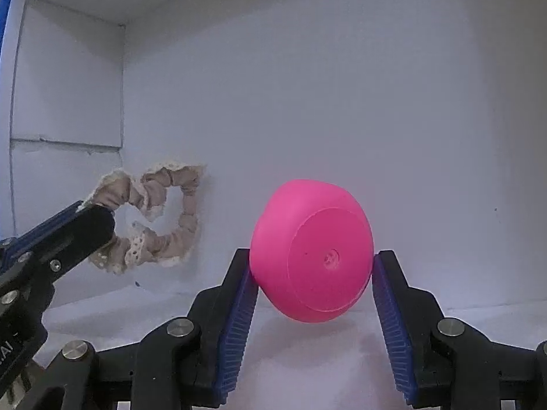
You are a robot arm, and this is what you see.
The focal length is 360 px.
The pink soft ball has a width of 4.0 centimetres.
